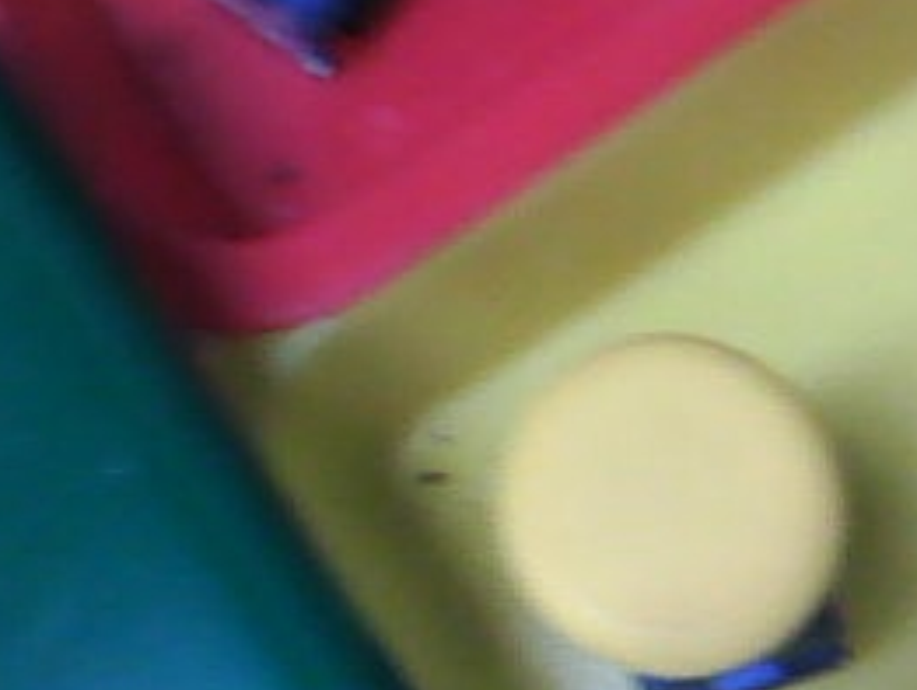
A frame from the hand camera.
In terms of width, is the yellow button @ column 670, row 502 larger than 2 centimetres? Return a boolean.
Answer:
true
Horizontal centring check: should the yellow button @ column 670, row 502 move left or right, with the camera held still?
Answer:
left
